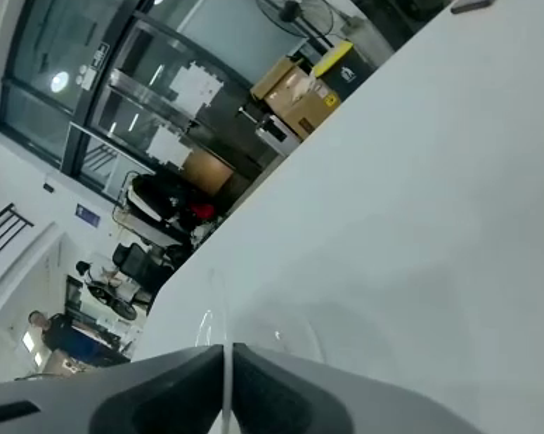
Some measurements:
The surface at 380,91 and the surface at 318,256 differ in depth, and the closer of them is the surface at 318,256.
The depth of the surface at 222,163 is 2865 mm.
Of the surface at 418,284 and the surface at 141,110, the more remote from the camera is the surface at 141,110.
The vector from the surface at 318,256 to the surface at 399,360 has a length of 114 mm.
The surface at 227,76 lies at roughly 2278 mm from the camera.
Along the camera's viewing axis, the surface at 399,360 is 100 mm out.
